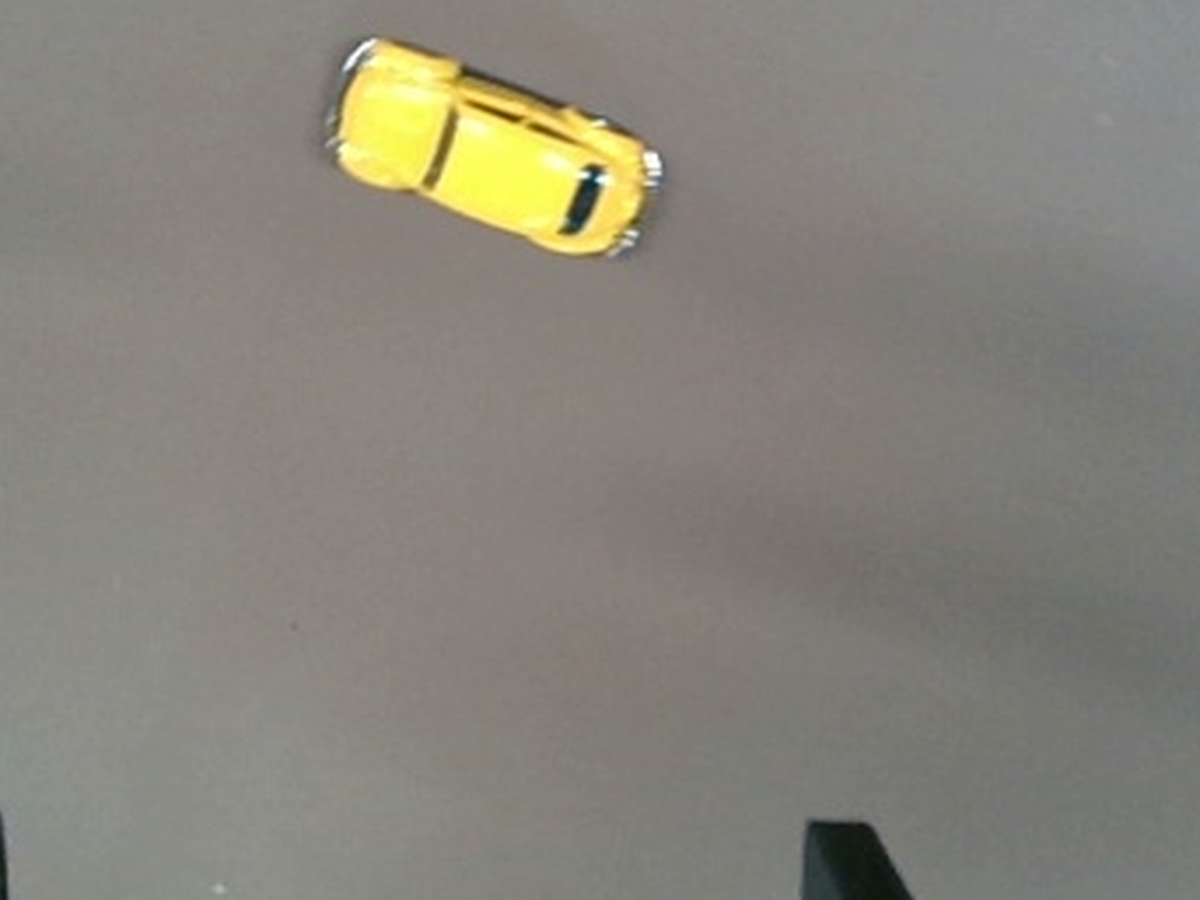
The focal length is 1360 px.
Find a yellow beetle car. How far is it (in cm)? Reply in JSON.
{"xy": [421, 124], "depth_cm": 44.6}
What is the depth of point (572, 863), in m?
0.574
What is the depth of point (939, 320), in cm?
48.0
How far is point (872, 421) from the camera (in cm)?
49.5
